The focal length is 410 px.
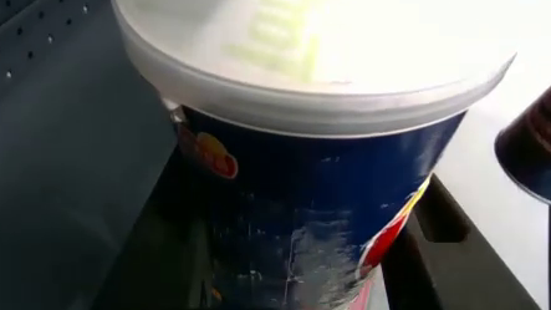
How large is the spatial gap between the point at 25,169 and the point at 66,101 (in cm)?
6.9

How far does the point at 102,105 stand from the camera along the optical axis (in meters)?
0.327

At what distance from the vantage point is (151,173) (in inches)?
11.60

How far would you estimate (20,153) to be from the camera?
29.2cm

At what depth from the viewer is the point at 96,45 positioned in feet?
1.217

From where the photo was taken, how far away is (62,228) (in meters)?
0.263

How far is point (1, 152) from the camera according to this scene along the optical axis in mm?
290

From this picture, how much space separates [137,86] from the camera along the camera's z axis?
0.344 metres

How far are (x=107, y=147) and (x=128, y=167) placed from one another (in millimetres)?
25

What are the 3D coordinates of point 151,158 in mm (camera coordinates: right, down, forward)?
(-92, 3, 302)

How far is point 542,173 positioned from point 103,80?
0.316 metres

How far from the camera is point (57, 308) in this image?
236 millimetres

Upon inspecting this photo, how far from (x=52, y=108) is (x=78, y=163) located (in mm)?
63

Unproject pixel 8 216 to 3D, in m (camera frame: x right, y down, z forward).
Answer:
(-0.174, 0.040, 0.263)

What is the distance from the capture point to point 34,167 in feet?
0.940

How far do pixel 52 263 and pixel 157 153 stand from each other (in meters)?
0.099

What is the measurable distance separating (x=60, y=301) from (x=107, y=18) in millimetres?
277

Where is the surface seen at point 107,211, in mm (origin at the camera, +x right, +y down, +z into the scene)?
(-113, 38, 274)
